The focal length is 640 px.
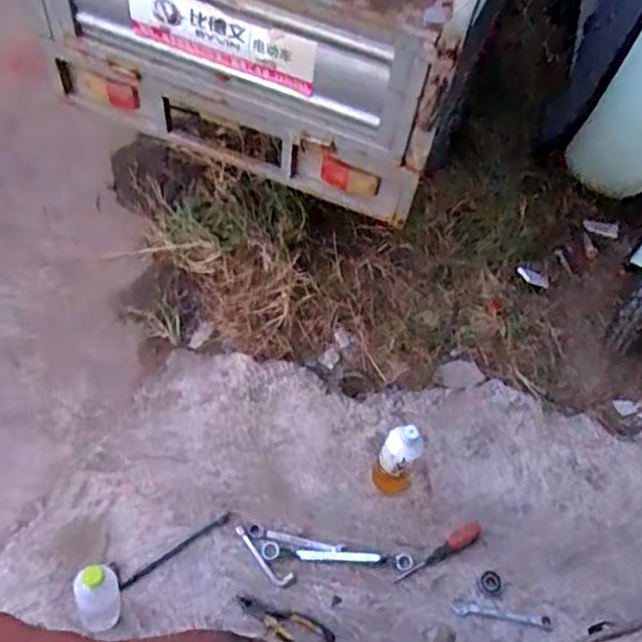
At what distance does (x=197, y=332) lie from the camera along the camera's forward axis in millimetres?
1583

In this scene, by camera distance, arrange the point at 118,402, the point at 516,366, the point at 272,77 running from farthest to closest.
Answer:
the point at 516,366
the point at 118,402
the point at 272,77

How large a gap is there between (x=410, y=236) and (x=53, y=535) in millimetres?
1097

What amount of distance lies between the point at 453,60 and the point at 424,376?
29.63 inches

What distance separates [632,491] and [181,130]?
1.446 metres

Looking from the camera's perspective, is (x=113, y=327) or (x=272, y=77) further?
(x=113, y=327)

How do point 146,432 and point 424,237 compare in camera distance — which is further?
point 424,237

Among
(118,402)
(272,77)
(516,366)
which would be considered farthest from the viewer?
(516,366)

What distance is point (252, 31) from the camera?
47.10 inches

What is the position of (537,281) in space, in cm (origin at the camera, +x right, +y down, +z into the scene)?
(57.7, -10.6, 171.8)

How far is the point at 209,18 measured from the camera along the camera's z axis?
1258 millimetres

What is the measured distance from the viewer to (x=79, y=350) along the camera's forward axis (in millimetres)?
1494

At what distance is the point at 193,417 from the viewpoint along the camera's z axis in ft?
4.746

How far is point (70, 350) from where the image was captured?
4.902 feet

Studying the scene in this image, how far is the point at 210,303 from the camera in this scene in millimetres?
1628

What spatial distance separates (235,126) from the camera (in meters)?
1.541

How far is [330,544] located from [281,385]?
0.381m

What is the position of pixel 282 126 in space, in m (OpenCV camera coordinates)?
(-0.090, -0.447, 1.480)

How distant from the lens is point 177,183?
6.076 ft

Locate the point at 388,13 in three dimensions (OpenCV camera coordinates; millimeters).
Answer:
(185, -841, 1761)

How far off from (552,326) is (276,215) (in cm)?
75.4

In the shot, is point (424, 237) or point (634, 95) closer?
point (634, 95)

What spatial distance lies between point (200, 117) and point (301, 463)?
872 mm
